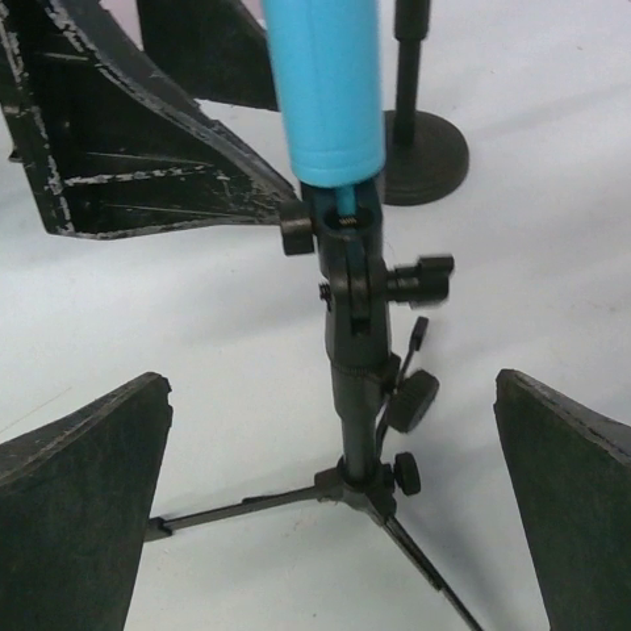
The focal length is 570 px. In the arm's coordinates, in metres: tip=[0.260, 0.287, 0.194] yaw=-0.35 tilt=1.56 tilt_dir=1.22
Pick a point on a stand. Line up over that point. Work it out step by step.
Stand: at (359, 355)
Where the gripper would land: (344, 570)
Offset right in the image ≈ 0.008 m
Offset up in the image ≈ 0.018 m
Image right, in the arm's axes = (cos(yaw), sin(yaw)) = (cos(-0.35), sin(-0.35)) = (0.939, -0.343)
Image up, in the arm's axes = (-sin(yaw), cos(yaw)) = (0.343, 0.939)
Move = offset right * image right + offset up * image up = 0.008 * (0.939, -0.343) + 0.018 * (0.343, 0.939) = (0.014, 0.014) m
Goal = tip + move = (0.260, 0.287) + (0.014, 0.014) = (0.274, 0.301) m
Distance to move = sqrt(0.014^2 + 0.014^2) = 0.01980 m
Lined up before the move (within 0.02 m)? 0.01980 < 0.02, so yes
